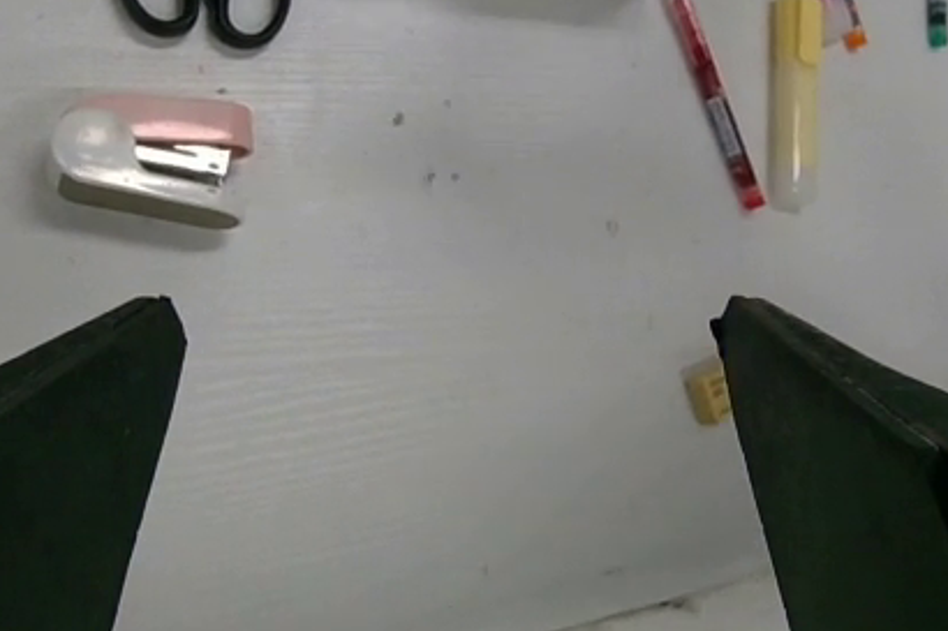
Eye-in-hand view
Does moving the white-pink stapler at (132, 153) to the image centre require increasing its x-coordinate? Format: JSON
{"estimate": "yes"}
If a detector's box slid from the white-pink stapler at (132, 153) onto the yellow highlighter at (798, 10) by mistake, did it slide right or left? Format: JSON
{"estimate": "right"}
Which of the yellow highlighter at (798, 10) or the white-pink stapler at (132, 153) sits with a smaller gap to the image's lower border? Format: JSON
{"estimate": "the white-pink stapler"}
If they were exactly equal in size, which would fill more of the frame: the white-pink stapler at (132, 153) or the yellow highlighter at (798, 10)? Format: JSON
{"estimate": "the white-pink stapler"}
